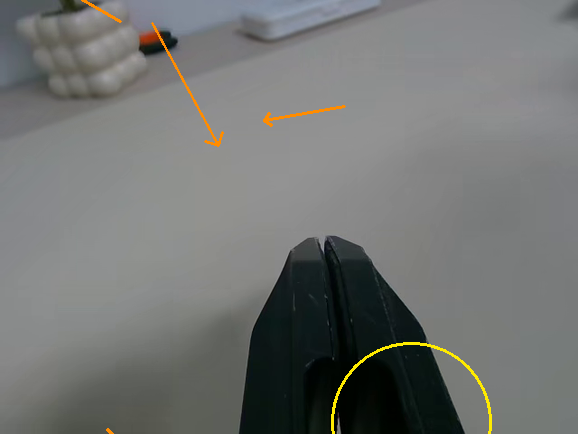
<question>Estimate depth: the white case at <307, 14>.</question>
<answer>Close to 17.4in.</answer>
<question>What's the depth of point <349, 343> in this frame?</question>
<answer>Approximately 2.4in.</answer>
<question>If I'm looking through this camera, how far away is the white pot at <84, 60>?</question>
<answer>13.8in or so.</answer>
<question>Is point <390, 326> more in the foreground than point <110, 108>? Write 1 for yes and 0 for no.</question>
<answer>1</answer>
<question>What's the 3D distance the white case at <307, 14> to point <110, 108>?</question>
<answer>I'd say 10.5in.</answer>
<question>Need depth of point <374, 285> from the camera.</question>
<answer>Roughly 2.8in from the viewpoint.</answer>
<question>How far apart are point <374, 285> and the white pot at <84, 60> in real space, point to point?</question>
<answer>That's roughly 15.5in.</answer>
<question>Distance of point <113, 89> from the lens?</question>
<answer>Maybe 14.6in.</answer>
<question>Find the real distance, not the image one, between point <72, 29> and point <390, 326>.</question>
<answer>Approximately 15.9in.</answer>
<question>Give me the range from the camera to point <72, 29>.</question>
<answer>13.2in.</answer>
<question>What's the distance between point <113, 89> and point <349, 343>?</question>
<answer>I get 15.7in.</answer>
